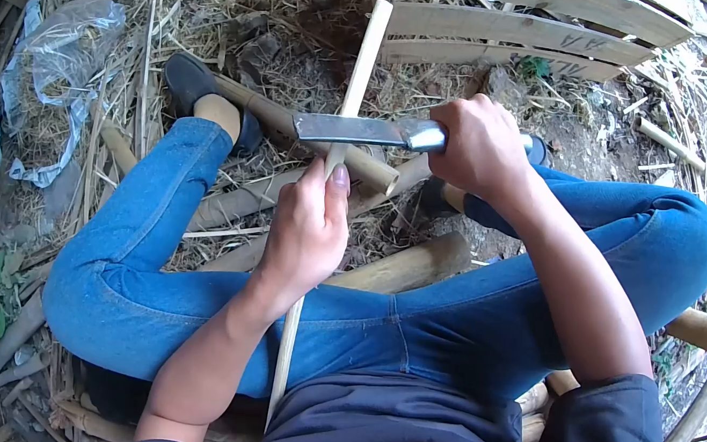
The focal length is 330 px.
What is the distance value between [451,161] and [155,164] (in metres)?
0.41

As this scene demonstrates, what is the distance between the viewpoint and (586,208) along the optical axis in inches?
13.20

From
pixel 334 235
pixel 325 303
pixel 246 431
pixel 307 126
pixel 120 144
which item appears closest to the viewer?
pixel 307 126

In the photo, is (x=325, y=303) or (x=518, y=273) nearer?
(x=518, y=273)

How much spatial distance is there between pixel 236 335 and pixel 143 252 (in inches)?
8.21

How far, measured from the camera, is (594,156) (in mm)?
636

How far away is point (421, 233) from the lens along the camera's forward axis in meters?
0.62

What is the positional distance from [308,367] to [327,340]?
0.04m

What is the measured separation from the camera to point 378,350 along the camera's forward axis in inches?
15.03

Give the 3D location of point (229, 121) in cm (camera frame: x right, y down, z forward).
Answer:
(-21.7, -17.4, 53.2)

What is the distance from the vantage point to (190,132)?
46.8 cm

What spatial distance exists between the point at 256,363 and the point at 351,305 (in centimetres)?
14.2

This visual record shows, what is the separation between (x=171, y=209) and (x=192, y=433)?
0.30 m

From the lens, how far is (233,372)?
0.29 metres

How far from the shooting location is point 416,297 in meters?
0.42

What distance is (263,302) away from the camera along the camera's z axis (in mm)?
259

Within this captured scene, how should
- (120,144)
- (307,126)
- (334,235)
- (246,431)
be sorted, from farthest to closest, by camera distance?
(120,144) → (246,431) → (334,235) → (307,126)

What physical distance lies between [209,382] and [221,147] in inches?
14.86

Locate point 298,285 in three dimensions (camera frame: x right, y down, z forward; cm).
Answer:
(-4.4, 5.3, 26.3)

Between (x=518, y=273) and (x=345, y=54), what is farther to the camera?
(x=345, y=54)

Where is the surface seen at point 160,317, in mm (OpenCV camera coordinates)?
(-207, 107, 302)

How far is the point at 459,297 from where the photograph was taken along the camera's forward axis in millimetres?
384

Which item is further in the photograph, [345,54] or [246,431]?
[345,54]
